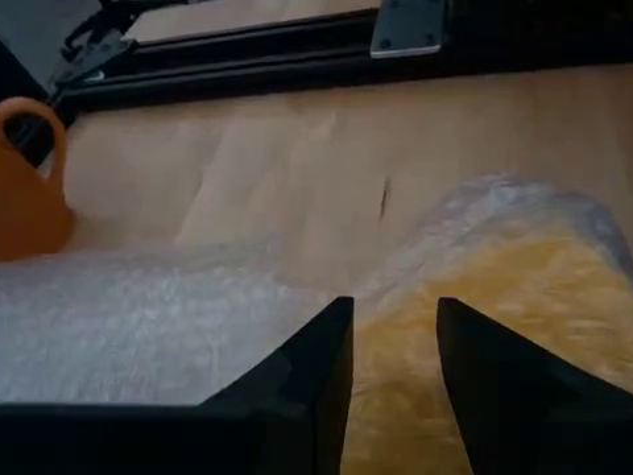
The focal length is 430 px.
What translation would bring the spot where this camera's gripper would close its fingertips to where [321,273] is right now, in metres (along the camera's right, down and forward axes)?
(-0.017, -0.001, 0.114)

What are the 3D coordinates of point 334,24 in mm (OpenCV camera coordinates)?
(14, -163, 327)

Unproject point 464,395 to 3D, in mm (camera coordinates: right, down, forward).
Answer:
(30, 32, 83)

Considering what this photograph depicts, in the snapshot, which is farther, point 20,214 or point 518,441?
point 20,214

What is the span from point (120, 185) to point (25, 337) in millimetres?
117

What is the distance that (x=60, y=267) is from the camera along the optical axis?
10.86 inches

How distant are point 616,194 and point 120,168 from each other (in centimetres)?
32.2

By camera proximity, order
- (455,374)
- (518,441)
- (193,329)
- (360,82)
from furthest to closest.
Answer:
(360,82) → (193,329) → (455,374) → (518,441)

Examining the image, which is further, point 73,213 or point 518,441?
point 73,213

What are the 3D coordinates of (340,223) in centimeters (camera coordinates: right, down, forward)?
(1.4, -0.8, 23.8)

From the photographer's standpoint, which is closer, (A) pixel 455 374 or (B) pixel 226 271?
(A) pixel 455 374

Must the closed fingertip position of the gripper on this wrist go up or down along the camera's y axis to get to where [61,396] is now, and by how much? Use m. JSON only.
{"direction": "down", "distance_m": 0.058}

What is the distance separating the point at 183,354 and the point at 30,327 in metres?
0.103

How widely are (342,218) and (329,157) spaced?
52mm

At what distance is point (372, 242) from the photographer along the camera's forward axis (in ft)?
0.736

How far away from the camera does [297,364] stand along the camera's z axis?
69 mm

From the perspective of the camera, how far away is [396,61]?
287mm

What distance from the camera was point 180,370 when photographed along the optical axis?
207 mm

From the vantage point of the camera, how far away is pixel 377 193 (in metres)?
0.243

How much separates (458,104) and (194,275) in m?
0.191

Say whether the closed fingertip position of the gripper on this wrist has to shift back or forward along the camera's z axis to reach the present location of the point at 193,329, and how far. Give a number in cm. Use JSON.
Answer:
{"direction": "forward", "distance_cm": 11.1}

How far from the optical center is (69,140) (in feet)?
1.222

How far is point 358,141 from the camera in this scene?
27.3cm

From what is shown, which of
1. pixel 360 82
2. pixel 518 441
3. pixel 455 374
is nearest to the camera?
pixel 518 441

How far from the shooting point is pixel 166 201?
0.961ft

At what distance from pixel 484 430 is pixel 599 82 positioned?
254 mm

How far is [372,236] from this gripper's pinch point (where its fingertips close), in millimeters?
120
